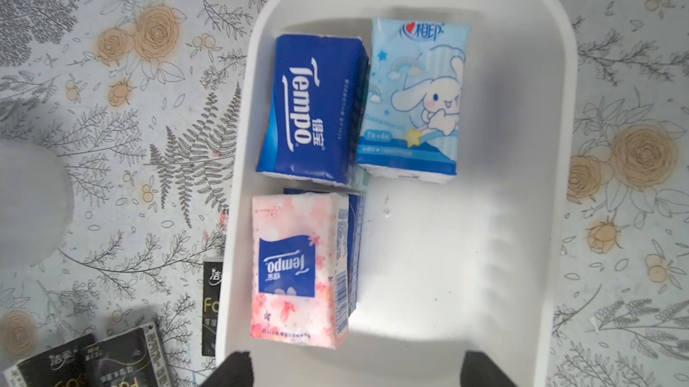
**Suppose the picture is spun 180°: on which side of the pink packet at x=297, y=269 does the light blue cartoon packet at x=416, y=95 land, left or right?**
left

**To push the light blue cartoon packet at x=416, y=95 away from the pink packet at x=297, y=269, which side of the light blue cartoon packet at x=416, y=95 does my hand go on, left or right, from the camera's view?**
left

